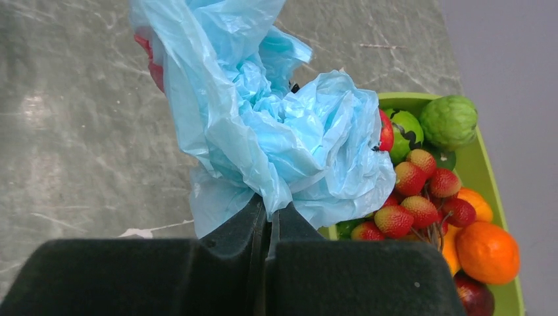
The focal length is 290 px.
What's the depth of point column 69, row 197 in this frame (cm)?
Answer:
Estimated at 29.2 centimetres.
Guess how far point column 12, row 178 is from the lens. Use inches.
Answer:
The camera is 11.0 inches from point column 12, row 178.
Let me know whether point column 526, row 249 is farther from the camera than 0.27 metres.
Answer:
Yes
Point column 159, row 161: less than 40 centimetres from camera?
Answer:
Yes
